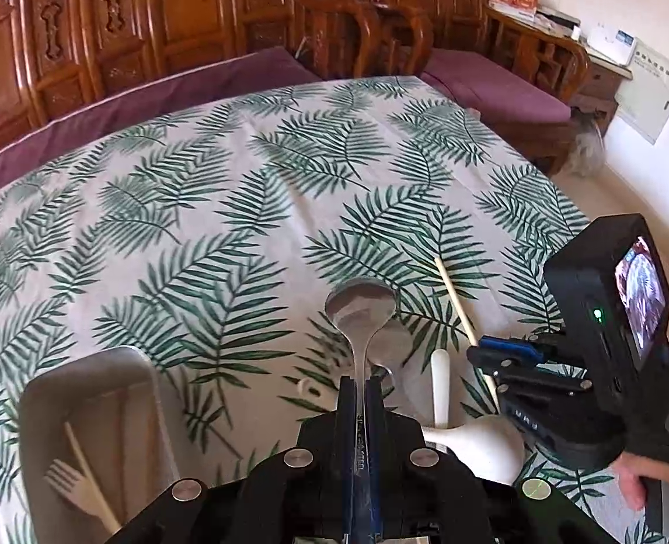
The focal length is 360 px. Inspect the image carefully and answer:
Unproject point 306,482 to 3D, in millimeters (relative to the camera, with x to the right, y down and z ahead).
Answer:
(-7, 49, 73)

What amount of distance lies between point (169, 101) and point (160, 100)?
1.24 inches

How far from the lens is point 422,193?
388 mm

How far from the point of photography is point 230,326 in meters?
0.28

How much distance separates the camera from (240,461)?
0.21 metres

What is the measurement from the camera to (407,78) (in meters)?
0.63

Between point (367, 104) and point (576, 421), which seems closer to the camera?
point (576, 421)

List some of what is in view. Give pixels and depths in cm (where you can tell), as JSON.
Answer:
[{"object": "chopstick", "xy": [92, 475], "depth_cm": 18.4}, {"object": "metal spoon", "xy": [361, 309]}, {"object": "grey tray", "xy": [86, 385], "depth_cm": 20.8}]

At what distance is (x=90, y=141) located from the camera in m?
0.69

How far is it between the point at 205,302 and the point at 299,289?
8.0 cm

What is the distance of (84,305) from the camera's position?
0.28 m

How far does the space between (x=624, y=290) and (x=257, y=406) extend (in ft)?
0.76

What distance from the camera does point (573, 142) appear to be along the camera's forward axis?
1300mm

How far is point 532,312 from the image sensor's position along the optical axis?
0.964ft

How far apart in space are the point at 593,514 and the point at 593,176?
1741 millimetres

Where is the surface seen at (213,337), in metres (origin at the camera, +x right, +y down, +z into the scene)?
(-0.096, 0.050, 0.269)

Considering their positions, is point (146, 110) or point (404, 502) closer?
point (404, 502)

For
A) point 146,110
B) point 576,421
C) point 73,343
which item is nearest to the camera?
point 576,421
